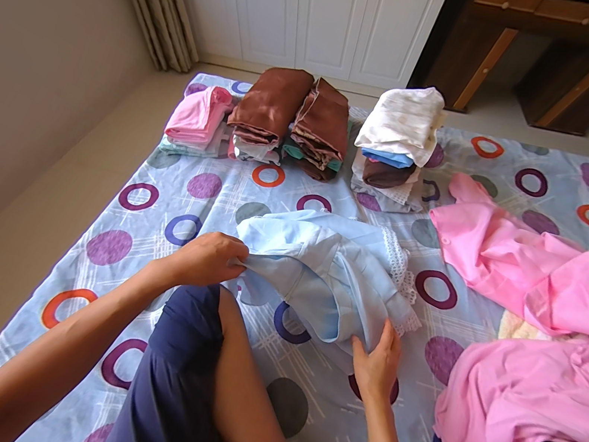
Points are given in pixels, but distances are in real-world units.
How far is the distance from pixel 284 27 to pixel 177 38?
65.1 cm

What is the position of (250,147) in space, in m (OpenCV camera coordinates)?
(-0.118, -0.197, 0.671)

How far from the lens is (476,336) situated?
54.1 cm

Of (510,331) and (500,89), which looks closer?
(510,331)

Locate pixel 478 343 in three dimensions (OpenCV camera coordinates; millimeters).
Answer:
(380, 253, 518)

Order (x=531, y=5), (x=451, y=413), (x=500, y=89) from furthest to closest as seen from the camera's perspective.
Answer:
(x=500, y=89) > (x=531, y=5) > (x=451, y=413)

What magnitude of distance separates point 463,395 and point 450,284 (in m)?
0.23

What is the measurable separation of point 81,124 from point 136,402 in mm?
1411

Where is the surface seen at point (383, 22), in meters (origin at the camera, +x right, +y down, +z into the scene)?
(0.457, -1.013, 1.283)

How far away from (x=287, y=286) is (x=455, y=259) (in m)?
0.46

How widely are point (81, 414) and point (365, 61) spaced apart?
1.79 m

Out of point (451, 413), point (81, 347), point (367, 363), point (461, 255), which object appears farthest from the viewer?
point (461, 255)

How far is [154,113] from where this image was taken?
1.73 m

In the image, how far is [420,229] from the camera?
674mm

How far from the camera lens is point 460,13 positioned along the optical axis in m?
1.18

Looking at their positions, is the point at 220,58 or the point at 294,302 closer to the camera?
the point at 294,302

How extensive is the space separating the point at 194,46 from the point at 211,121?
123.7cm

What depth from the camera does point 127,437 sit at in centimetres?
32.3

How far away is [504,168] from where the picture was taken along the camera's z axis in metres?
0.77

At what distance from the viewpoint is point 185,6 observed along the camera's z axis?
1414 mm

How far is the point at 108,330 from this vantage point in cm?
27.9

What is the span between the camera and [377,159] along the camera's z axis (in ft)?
2.04
